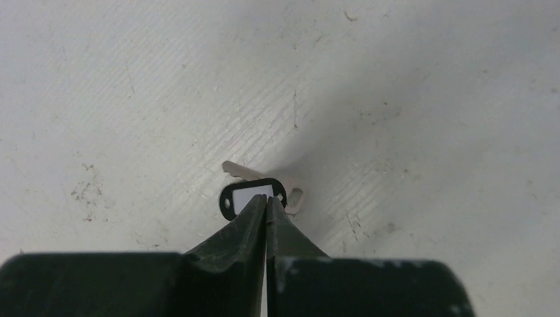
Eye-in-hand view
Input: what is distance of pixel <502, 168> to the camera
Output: Roughly 17 centimeters
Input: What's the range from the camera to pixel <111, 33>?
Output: Roughly 18 centimeters
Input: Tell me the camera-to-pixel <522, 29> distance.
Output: Roughly 16 centimeters
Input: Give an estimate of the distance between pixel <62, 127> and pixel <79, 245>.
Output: Roughly 8 centimeters
